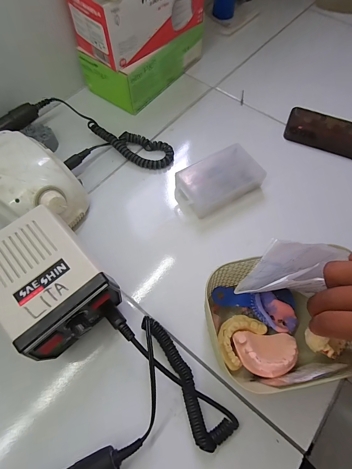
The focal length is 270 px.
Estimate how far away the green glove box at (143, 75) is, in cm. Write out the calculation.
Edges: (83, 76), (201, 50)
Physical span ≈ 22.5 cm
Span in the image = sqrt((201 - 83)^2 + (76 - 50)^2) = 121 px
Depth = focal length * physical span / span in the image = 270 * 22.5 / 121 = 50.2 cm
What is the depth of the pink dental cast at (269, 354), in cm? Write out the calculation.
Edges: (235, 351), (298, 351)
Physical span ≈ 6.6 cm
Span in the image = 298 - 235 = 63 px
Depth = focal length * physical span / span in the image = 270 * 6.6 / 63 = 28.3 cm
